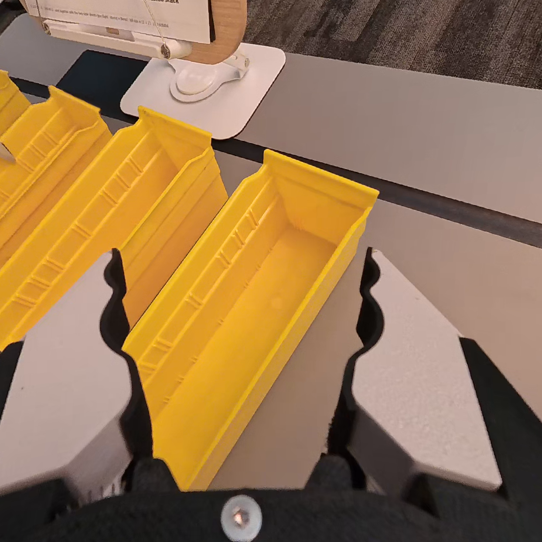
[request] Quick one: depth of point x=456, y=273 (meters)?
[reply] About 0.338 m from the camera.
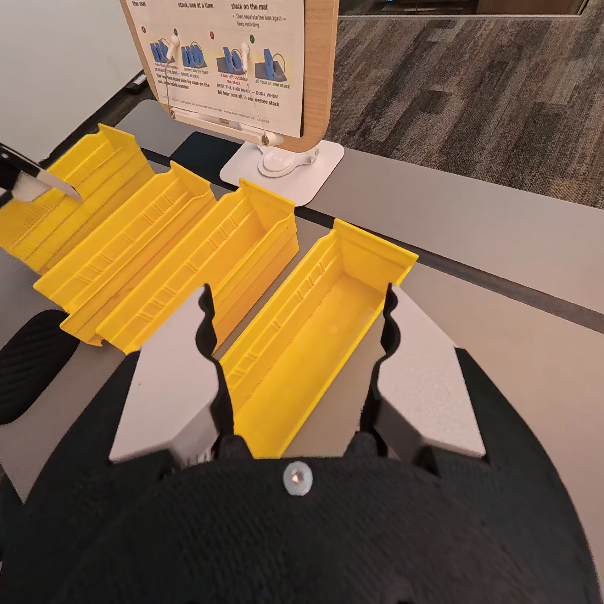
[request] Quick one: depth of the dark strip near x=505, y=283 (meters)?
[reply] About 0.335 m from the camera.
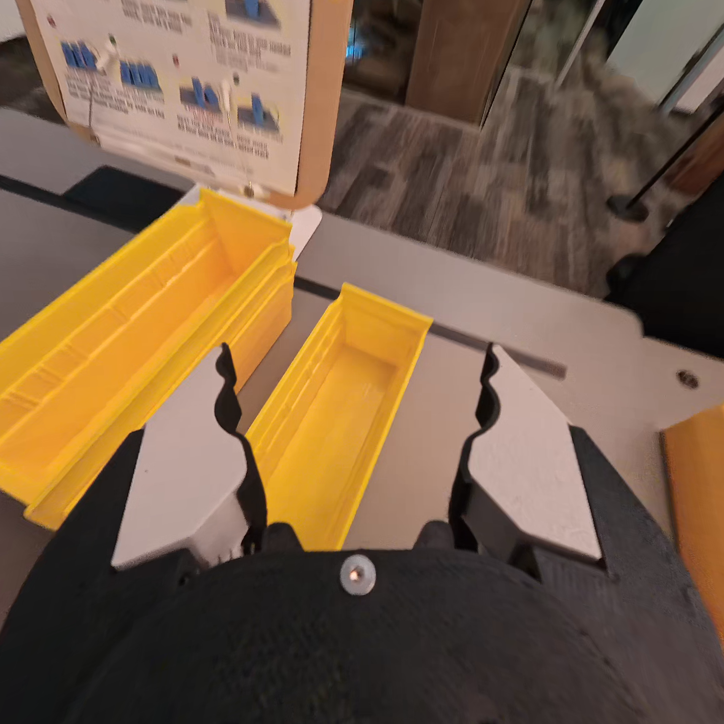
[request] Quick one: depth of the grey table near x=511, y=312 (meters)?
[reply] About 0.478 m from the camera.
